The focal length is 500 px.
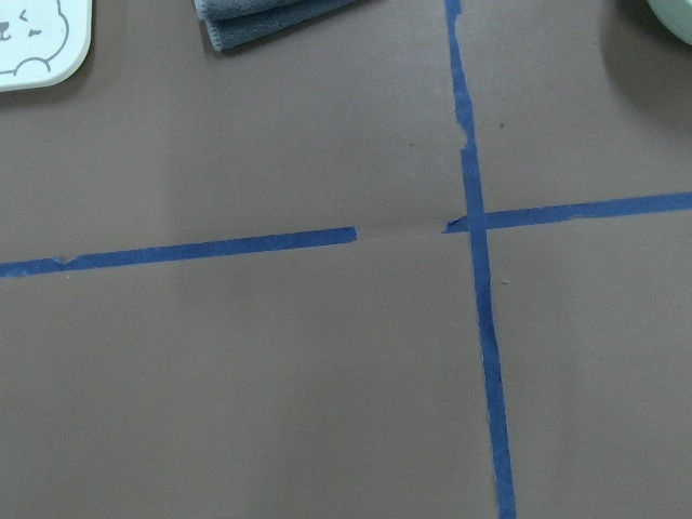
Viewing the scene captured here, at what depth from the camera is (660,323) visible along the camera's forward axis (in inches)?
10.98

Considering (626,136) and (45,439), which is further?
(45,439)

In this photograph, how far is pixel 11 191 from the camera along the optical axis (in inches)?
13.39

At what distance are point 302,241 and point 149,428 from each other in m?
0.150

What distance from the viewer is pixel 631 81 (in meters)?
0.296

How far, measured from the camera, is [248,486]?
29.8cm

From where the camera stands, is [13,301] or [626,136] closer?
[626,136]

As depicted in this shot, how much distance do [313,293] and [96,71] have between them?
0.215m

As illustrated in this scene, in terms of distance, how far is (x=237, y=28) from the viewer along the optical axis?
32.1cm

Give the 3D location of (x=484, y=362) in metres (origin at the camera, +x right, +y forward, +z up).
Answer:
(0.079, 0.289, -0.061)

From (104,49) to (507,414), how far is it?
0.353m

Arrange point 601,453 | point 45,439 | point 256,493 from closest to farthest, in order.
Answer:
point 601,453, point 256,493, point 45,439

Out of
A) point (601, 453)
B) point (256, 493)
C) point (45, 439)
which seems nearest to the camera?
point (601, 453)

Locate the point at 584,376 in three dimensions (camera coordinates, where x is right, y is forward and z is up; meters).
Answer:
(0.133, 0.281, -0.067)

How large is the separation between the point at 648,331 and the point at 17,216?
0.402 m

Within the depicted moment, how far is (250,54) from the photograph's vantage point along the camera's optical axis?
329 mm

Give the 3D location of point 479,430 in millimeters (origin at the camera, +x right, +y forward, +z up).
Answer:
(75, 285, -99)

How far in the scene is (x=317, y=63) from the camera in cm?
32.2

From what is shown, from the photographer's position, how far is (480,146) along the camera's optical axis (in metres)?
0.303

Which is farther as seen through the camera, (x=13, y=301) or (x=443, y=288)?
(x=13, y=301)

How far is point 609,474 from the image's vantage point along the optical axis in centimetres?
27.4

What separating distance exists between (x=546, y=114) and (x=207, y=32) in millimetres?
226

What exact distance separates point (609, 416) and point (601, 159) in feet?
0.482
